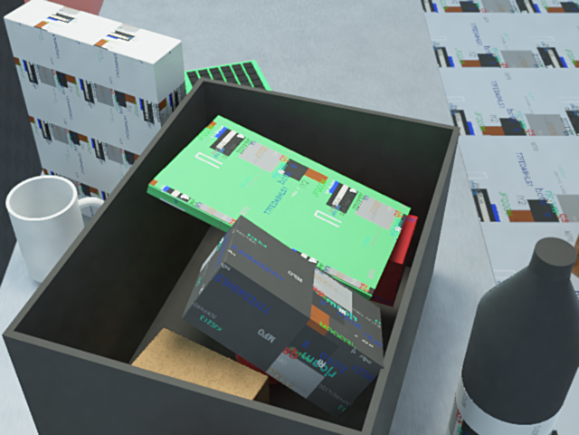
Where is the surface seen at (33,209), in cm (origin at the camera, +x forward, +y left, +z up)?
(97.6, 31.5, 0.9)

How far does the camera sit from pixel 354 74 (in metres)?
1.32

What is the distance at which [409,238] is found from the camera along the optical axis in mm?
816

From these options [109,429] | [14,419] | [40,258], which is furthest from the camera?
[40,258]

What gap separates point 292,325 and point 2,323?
469 mm

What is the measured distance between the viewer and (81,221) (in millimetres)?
956

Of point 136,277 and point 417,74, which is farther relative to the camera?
point 417,74

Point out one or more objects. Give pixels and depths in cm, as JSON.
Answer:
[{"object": "box", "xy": [288, 317], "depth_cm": 59.6}]

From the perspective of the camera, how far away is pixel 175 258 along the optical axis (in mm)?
946

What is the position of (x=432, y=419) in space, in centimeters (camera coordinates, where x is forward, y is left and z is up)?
(83.1, -15.1, -21.1)

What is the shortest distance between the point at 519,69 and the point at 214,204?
7.403 feet

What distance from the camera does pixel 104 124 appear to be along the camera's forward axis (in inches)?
36.39

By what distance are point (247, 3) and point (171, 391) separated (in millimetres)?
1055

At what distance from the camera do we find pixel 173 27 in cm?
143.7

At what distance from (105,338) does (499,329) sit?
402mm

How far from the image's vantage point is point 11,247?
1951mm

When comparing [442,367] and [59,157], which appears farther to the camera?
[59,157]

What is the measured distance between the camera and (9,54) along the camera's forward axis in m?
1.93
